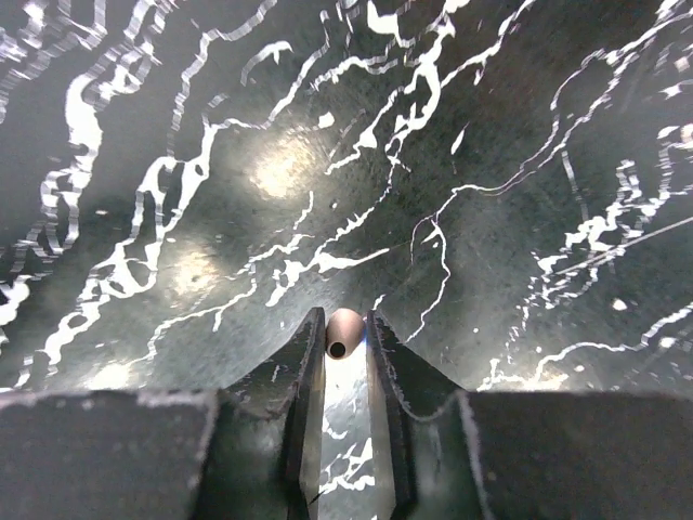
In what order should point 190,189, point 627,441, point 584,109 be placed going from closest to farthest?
point 627,441 < point 584,109 < point 190,189

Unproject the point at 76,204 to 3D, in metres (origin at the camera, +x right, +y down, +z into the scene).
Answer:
(-0.140, -0.031, 0.214)

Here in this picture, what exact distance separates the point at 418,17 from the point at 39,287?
0.762ft

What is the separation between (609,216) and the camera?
183 millimetres

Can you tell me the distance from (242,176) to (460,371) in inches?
5.47

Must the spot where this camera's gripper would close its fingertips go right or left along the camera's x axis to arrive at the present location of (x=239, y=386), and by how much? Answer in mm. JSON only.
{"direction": "left", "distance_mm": 20}

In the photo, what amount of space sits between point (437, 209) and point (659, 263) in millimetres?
99

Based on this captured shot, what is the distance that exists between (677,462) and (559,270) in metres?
0.174

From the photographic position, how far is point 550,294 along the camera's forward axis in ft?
0.625

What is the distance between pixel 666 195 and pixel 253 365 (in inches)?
8.01

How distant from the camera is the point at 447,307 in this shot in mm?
197

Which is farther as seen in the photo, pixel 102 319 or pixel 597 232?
pixel 102 319

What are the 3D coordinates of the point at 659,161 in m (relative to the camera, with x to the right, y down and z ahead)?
(0.131, -0.043, 0.177)

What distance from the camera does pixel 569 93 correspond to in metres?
0.178

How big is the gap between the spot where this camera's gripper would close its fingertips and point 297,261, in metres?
0.063

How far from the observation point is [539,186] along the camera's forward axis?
0.184 metres

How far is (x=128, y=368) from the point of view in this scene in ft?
0.735

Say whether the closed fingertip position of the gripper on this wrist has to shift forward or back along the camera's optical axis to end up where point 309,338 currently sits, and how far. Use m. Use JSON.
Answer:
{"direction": "back", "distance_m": 0.037}

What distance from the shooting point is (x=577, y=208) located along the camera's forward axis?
0.184m

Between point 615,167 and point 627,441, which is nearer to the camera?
point 627,441

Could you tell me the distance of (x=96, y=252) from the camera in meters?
0.217

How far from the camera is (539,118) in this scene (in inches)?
7.10

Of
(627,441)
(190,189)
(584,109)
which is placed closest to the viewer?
(627,441)

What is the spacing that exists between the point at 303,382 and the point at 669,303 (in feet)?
0.593

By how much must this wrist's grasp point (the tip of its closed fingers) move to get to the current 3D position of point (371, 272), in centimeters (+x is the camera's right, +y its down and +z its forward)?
(1.2, -1.6, 5.0)

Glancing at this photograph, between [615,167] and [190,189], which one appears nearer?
[615,167]

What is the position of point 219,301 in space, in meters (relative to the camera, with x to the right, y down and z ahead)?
(-0.066, 0.019, 0.212)
